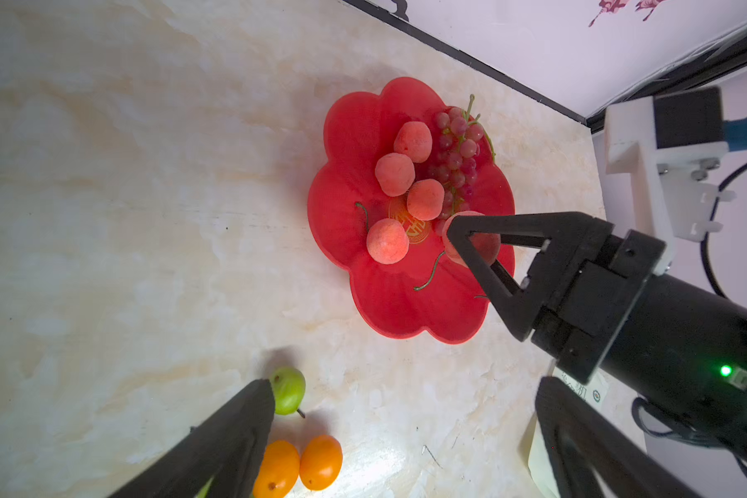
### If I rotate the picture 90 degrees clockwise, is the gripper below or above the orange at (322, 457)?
below

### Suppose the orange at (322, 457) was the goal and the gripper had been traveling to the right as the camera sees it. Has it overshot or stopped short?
overshot

